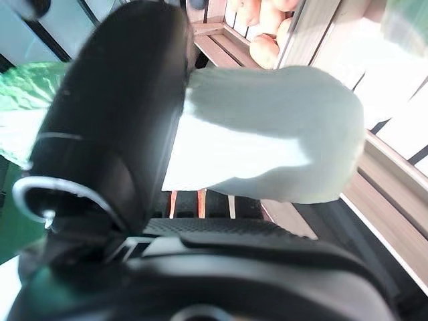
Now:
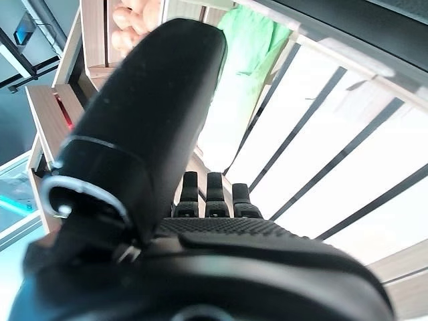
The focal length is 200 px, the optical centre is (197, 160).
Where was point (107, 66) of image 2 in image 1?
[205, 22]
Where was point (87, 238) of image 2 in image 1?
on the gripper
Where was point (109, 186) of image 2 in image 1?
on the gripper
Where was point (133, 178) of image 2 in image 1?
on the gripper
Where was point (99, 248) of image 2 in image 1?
on the gripper
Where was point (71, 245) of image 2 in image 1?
on the gripper
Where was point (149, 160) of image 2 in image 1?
on the gripper
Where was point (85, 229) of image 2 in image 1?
on the gripper
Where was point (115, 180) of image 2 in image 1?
on the gripper
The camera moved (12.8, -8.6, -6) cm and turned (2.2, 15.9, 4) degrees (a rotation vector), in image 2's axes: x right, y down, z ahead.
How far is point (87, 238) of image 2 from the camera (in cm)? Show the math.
In image 1: it moves with the camera, so can't triangulate
Depth ≈ 5.0 cm
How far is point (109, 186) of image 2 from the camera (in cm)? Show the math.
In image 1: it moves with the camera, so can't triangulate
Depth ≈ 5.0 cm
